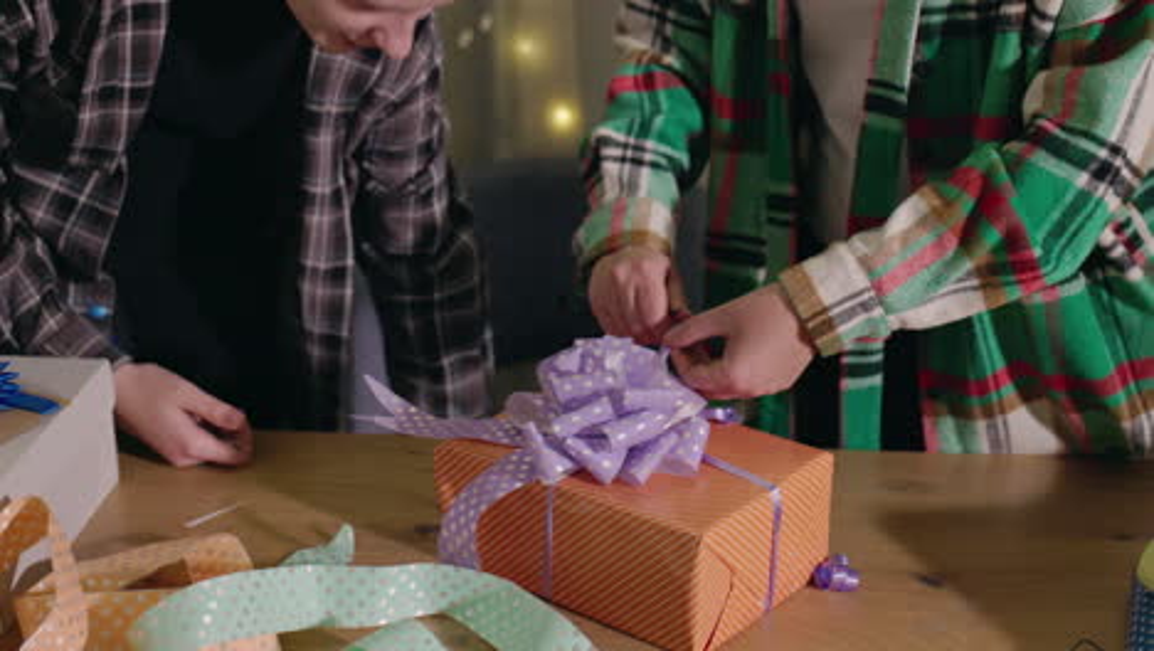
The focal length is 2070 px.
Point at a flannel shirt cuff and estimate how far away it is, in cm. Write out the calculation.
Position in the image: (834, 299)
Opposite edges: (805, 262), (869, 339)
Apparent size = sqrt((869 - 805)^2 + (339 - 262)^2) = 100 px
Real size ≈ 8.5 cm
Distance = focal length * real size / apparent size = 2070 * 8.5 / 100 = 175.9 cm
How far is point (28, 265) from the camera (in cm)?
213.7
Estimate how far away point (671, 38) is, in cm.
204.6
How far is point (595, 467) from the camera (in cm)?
158.7
